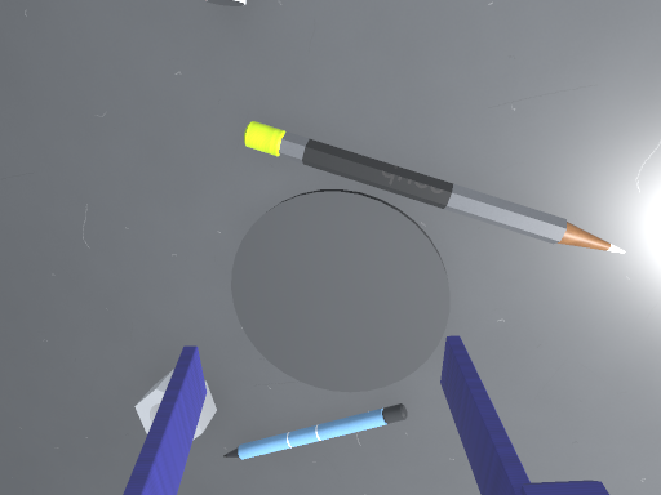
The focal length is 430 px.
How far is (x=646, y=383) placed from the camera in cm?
17.7

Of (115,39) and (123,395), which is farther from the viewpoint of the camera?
(123,395)

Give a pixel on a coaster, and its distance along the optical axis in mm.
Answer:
[341, 290], 184 mm

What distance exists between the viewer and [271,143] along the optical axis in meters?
0.162

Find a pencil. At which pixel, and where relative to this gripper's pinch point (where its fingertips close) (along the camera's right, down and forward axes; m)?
(421, 187), offset (0.036, -0.054, 0.044)

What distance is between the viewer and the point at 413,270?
17.5cm

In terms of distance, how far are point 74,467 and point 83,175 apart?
0.626ft

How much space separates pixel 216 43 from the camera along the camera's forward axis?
163 millimetres

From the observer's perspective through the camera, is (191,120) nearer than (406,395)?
Yes

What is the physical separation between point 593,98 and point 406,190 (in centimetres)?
7.0

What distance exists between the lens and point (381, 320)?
186 millimetres

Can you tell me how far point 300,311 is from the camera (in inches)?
7.55

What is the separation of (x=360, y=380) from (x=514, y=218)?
0.100m

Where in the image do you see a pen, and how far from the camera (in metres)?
[322, 432], 0.209 metres

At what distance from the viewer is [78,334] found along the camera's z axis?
22.8cm

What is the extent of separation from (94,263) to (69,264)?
1.5cm

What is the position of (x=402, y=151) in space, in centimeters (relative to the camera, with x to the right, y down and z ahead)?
(2.8, -3.7, 16.4)

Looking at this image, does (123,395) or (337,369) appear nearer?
(337,369)

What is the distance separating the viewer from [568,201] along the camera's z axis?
0.158 metres

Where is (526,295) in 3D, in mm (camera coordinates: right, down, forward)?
(80, 20, 174)
